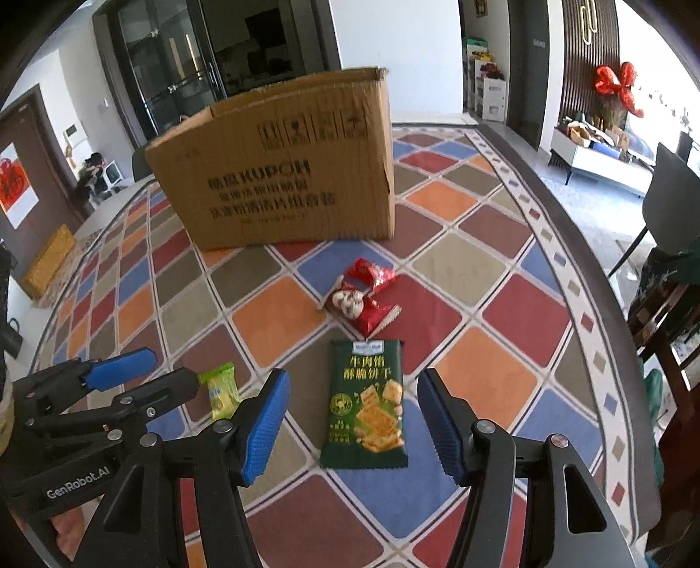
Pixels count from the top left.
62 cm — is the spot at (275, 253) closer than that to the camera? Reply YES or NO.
YES

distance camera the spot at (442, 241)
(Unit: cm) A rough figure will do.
Roughly 24 cm.

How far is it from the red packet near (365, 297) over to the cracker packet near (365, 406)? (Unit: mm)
My estimate is 78 mm.

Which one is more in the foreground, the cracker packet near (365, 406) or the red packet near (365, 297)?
the cracker packet

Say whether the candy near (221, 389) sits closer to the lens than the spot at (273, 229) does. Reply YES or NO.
YES

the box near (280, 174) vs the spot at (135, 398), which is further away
That's the box near (280, 174).

